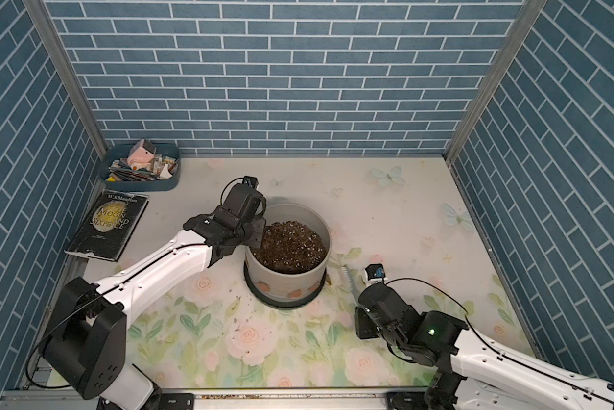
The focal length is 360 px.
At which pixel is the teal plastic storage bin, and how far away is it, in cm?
(164, 174), 111.6 cm
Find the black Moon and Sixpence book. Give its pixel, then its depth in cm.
(105, 230), 101.8 cm
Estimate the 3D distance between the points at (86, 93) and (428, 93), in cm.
102.4
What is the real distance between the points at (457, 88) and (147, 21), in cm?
88.9
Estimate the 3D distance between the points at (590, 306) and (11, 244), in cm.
123.8
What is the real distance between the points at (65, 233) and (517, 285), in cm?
124.7
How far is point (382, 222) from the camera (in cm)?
107.6
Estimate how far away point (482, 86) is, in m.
1.057
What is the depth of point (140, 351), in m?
0.835
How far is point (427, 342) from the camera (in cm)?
57.4
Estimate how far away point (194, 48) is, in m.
0.969
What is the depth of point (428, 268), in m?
0.982
